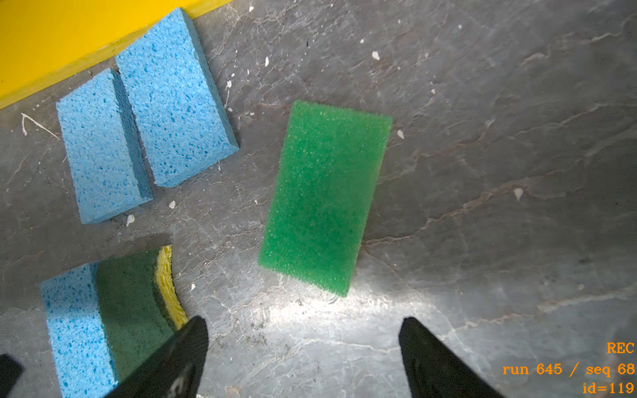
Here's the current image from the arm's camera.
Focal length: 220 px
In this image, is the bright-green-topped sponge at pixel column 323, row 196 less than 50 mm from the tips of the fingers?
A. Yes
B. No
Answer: B.
